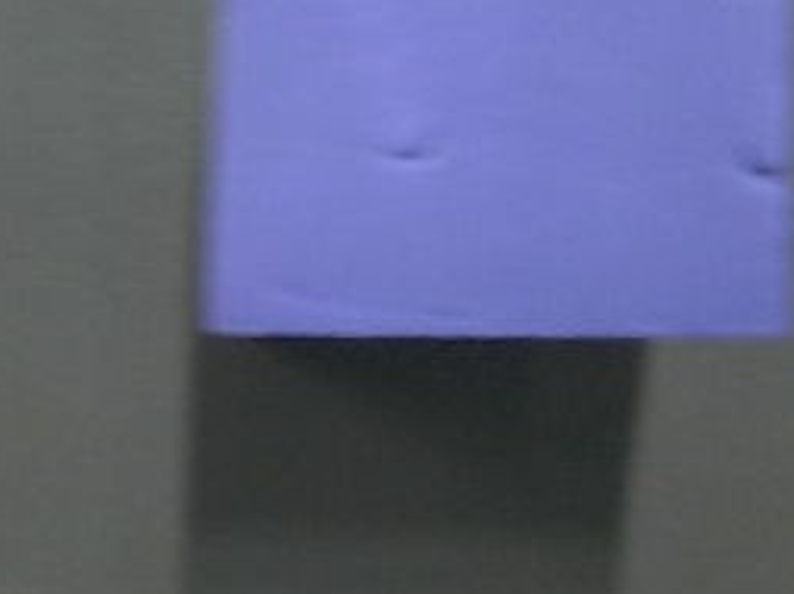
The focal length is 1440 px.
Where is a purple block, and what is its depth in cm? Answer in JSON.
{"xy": [504, 1], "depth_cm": 15.3}
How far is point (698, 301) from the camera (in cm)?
15.0
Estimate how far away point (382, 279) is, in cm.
15.2
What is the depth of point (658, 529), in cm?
20.7
